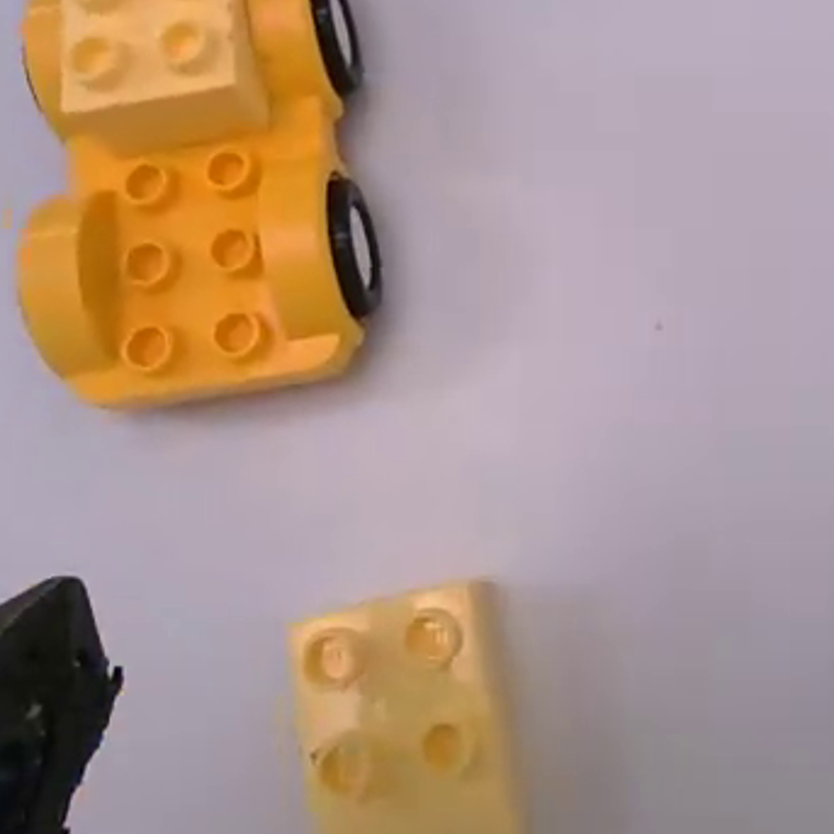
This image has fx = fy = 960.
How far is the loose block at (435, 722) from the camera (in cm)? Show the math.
Real size ≈ 3.4 cm
Edges: (300, 741), (512, 712)
Apparent size = √((512 - 300)² + (741 - 712)²) = 214 px
Depth = focal length × real size / apparent size = 960 × 3.4 / 214 = 15.3 cm
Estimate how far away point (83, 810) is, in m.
0.168
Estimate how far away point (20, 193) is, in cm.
20.4
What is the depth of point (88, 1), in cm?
16.7
